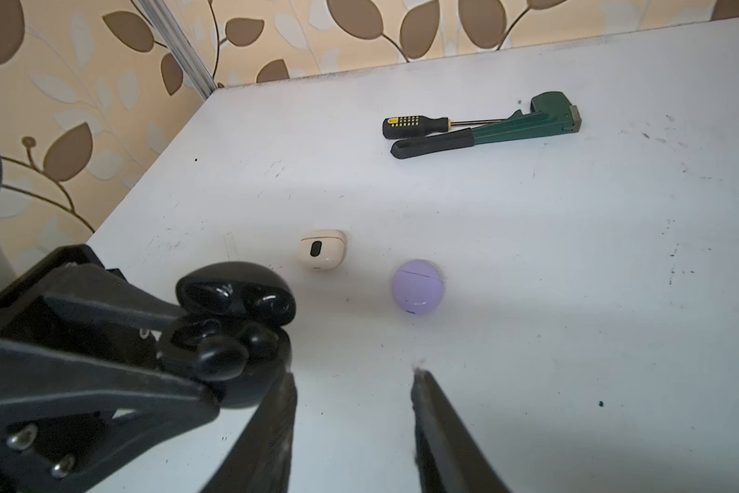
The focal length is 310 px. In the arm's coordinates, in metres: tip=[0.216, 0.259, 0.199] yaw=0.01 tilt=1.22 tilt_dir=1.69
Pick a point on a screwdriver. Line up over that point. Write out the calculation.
Screwdriver: at (405, 126)
Going straight down, the gripper lands at: (423, 462)
Gap right in the image ≈ 0.035 m (measured parallel to the ground, though from here the point appears left of the landing spot)
Gap up in the image ≈ 0.346 m
Image right, in the arm's axes = (cos(yaw), sin(yaw)) = (cos(0.01), sin(0.01)) = (1.000, 0.010)
Image up, in the arm's axes = (-sin(yaw), cos(yaw)) = (-0.010, 1.000)
Move = gap right · image right + gap up · image up = 0.035 · (1.000, 0.010) + 0.346 · (-0.010, 1.000) = (0.032, 0.346) m
Goal = tip + move = (0.216, 0.259) + (0.032, 0.346) = (0.248, 0.605) m
Length of the move = √(0.032² + 0.346²) = 0.347 m
Lined up before the move (within 0.02 m)? 0.347 ≥ 0.02, so no
